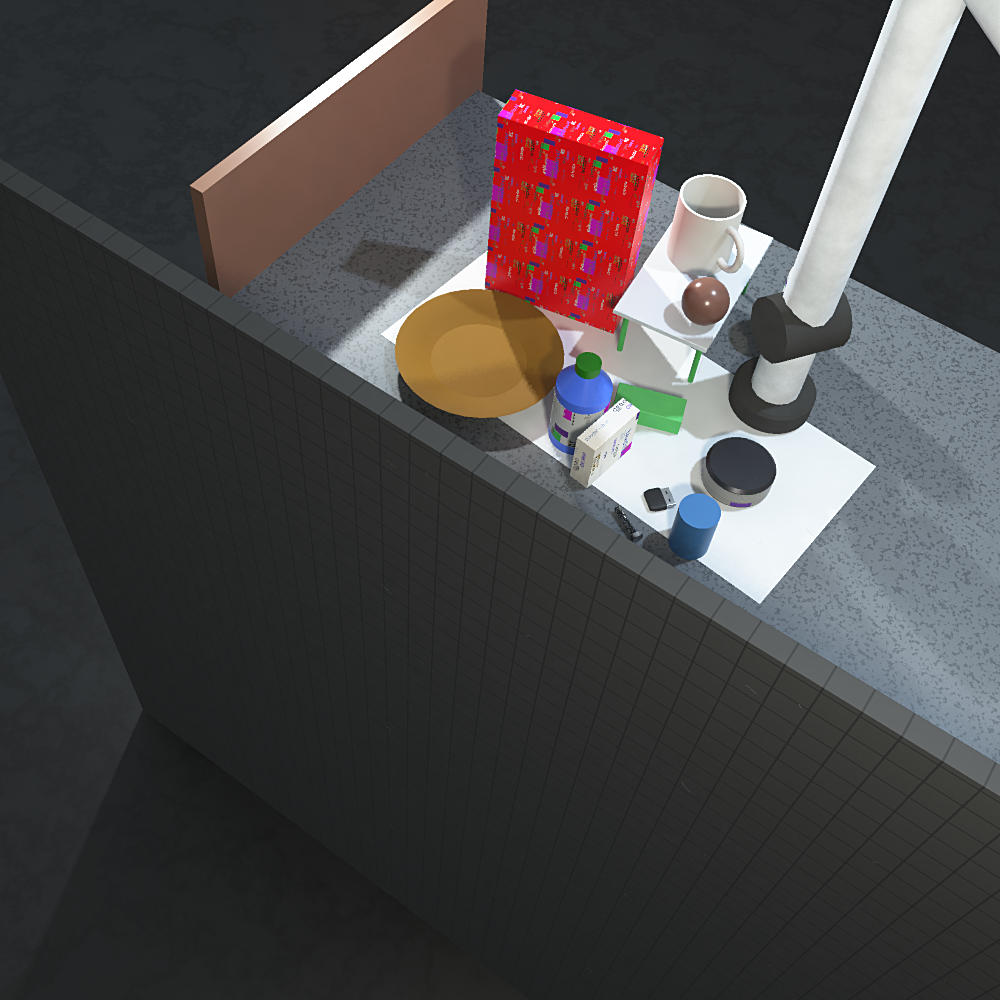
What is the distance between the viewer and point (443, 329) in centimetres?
156.9

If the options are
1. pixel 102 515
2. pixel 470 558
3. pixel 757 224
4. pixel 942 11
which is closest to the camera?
pixel 470 558

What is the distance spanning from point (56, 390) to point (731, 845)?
2.634ft

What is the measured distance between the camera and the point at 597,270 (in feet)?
4.97

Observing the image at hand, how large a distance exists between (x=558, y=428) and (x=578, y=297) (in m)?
0.21

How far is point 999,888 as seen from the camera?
828 millimetres

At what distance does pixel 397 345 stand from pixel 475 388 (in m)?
0.11

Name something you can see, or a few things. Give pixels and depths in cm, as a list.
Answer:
- box (568, 208): 145.6 cm
- bottle (578, 400): 139.7 cm

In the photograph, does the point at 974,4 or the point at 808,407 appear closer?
the point at 974,4

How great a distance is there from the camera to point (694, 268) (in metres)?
1.53

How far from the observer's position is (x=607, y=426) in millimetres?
1406

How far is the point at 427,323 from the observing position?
156.4cm

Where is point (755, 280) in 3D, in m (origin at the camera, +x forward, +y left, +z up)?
(1.666, -0.351, 0.302)

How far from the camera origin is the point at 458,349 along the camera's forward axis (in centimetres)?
155.4

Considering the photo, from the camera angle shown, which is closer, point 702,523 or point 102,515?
point 702,523

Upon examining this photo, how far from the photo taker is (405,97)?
5.548 feet

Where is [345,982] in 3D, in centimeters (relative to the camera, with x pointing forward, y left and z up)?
(181.7, 23.2, -72.3)

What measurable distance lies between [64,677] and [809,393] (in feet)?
4.36
